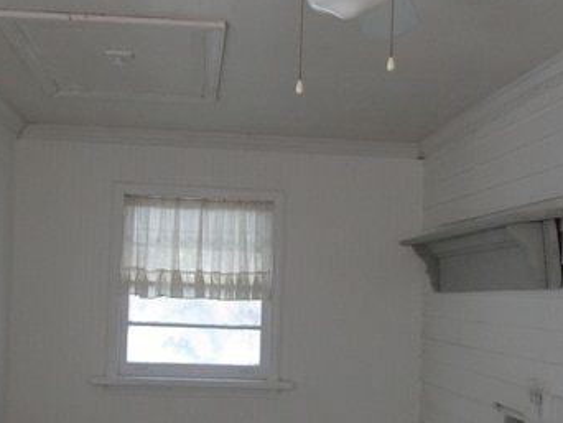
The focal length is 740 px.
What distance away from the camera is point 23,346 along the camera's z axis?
3971mm

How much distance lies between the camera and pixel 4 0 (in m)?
2.35

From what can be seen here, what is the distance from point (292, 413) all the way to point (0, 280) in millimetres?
1730

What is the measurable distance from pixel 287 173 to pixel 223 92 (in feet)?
3.33

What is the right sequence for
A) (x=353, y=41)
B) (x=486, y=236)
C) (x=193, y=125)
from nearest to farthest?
(x=353, y=41)
(x=486, y=236)
(x=193, y=125)

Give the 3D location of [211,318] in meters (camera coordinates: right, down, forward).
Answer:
(-0.39, 0.60, 4.15)

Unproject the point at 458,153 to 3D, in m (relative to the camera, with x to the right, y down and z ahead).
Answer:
(0.89, -0.29, 3.85)

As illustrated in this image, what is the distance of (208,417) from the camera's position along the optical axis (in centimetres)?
404

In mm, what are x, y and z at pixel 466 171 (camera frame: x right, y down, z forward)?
(907, -190, 3721)

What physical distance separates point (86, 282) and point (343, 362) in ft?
4.95

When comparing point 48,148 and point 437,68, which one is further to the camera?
point 48,148

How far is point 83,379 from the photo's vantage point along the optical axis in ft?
13.1

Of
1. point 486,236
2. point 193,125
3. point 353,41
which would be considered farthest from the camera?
point 193,125

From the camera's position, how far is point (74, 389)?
3.98 meters

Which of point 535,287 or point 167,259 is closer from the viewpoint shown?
point 535,287

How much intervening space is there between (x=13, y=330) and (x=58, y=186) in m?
0.82

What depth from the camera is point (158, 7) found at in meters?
2.40

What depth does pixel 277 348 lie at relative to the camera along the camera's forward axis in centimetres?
414

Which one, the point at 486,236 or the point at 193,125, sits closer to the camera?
the point at 486,236

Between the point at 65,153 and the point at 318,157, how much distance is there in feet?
4.66

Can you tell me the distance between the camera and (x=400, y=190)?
14.3 feet

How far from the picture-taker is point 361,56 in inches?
112

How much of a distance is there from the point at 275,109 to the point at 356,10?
2117 mm
